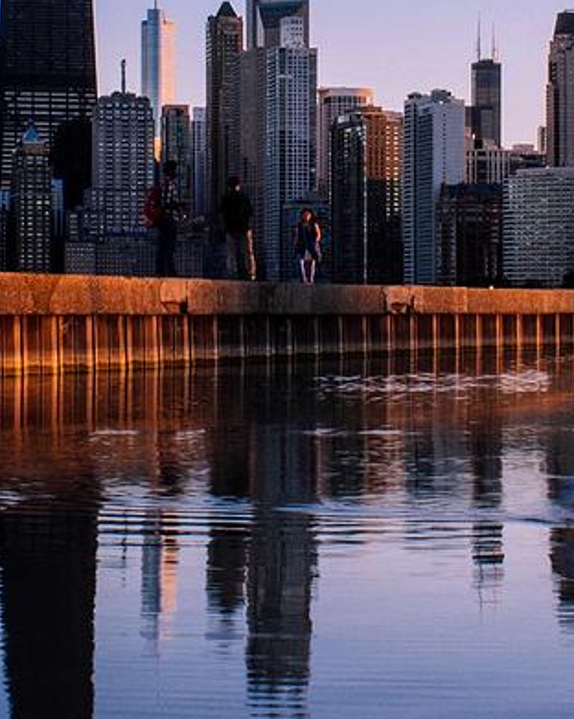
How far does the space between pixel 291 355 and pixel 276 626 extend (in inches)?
1221

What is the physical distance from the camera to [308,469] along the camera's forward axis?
12.0 metres

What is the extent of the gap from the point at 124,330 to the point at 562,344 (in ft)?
68.1

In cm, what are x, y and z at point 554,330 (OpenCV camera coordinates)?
(711, -79, 5042)

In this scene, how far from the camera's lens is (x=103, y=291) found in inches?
1150

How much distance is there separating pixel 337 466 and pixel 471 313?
111 ft

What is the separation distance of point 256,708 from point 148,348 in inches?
1054

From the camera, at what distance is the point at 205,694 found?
16.3 ft

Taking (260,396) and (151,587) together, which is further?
(260,396)

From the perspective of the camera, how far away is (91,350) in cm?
2950

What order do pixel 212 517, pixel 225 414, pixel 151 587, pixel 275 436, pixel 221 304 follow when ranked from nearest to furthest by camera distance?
pixel 151 587 → pixel 212 517 → pixel 275 436 → pixel 225 414 → pixel 221 304

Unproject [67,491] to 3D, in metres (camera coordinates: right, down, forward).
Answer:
(-1.18, 0.71, 10.23)

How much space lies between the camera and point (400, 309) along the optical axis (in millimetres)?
41491

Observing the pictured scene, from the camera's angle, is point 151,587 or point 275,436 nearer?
point 151,587

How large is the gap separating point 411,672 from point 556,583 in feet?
5.69

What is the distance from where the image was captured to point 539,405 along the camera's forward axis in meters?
19.9

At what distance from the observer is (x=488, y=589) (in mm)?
6798

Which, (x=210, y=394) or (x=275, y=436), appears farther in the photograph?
(x=210, y=394)

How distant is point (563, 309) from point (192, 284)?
19787 mm

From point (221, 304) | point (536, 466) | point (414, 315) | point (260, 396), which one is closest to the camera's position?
point (536, 466)

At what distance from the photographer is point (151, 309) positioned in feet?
102

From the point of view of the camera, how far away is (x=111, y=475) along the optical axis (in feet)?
37.1

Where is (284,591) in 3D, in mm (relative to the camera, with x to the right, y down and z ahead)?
(-10, 814, 6785)
